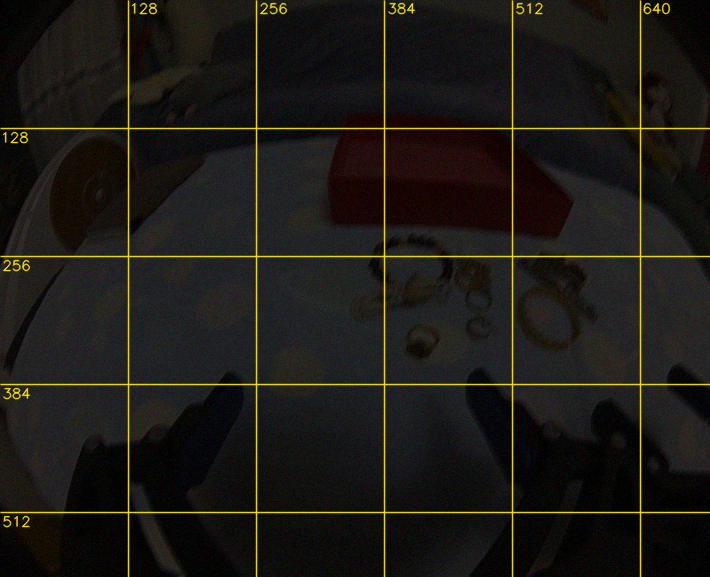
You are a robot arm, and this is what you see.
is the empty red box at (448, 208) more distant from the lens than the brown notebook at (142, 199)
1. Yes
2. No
2. No
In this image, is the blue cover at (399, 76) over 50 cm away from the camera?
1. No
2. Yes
2. Yes
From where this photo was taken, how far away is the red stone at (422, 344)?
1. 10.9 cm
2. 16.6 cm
2. 16.6 cm
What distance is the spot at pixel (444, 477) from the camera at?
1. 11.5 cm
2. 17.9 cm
1. 11.5 cm
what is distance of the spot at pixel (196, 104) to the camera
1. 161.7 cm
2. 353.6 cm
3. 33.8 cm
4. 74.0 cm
4. 74.0 cm
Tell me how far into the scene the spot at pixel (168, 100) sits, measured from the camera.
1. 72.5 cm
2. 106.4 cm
1. 72.5 cm
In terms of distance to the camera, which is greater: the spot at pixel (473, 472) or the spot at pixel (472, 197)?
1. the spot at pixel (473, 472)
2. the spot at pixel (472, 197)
2. the spot at pixel (472, 197)
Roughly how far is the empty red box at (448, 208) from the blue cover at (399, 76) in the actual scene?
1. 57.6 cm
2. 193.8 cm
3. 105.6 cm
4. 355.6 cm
3. 105.6 cm
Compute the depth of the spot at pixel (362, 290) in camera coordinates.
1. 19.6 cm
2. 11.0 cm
1. 19.6 cm
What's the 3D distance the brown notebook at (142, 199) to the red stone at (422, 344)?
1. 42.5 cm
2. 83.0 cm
1. 42.5 cm
